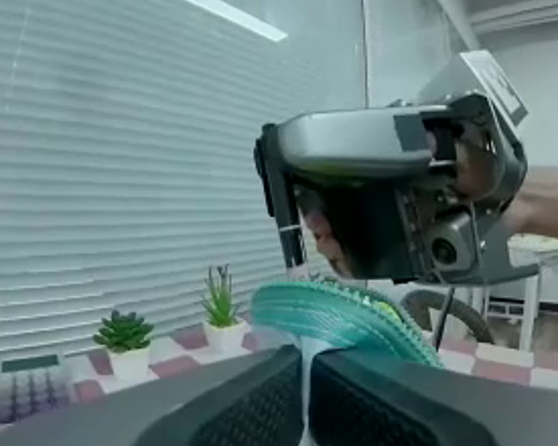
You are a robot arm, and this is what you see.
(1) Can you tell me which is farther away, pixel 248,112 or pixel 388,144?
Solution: Pixel 248,112.
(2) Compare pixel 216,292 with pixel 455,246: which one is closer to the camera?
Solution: Pixel 455,246.
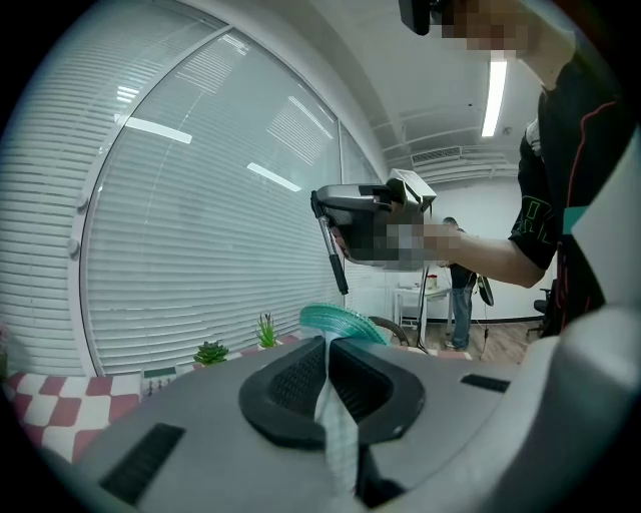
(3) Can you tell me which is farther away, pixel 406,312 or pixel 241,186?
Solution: Pixel 406,312.
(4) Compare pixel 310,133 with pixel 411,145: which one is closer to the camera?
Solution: Pixel 310,133.
